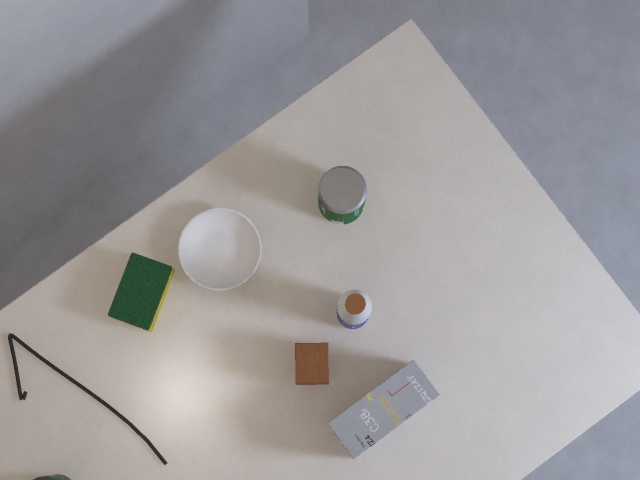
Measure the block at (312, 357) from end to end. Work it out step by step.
Actual size ≈ 6.1 cm
Endpoints: (312, 343), (312, 384)
Apparent size = 384 − 343 = 41 px
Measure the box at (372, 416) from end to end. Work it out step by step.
Actual size ≈ 16.0 cm
Endpoints: (340, 441), (426, 377)
Apparent size = √((426 − 340)² + (441 − 377)²) = 107 px
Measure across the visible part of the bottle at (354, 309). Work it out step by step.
Actual size ≈ 5.0 cm
Endpoints: (337, 304), (369, 314)
Apparent size = √((369 − 337)² + (314 − 304)²) = 34 px
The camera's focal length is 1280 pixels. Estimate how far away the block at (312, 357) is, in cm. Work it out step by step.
Depth = focal length × actual size ÷ apparent size = 1280 × 6.1 ÷ 41 = 190.4 cm
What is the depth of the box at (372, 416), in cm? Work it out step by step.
Depth = focal length × actual size ÷ apparent size = 1280 × 16.0 ÷ 107 = 191.4 cm
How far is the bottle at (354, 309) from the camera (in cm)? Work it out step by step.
Depth = focal length × actual size ÷ apparent size = 1280 × 5.0 ÷ 34 = 188.2 cm
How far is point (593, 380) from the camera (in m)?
1.996
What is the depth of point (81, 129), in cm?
254.4
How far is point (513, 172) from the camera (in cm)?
204.5
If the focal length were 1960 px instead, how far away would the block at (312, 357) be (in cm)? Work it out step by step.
Depth = focal length × actual size ÷ apparent size = 1960 × 6.1 ÷ 41 = 291.6 cm
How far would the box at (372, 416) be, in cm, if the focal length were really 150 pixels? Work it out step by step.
Depth = focal length × actual size ÷ apparent size = 150 × 16.0 ÷ 107 = 22.4 cm
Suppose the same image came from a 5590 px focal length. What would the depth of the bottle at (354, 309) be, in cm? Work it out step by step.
Depth = focal length × actual size ÷ apparent size = 5590 × 5.0 ÷ 34 = 822.1 cm
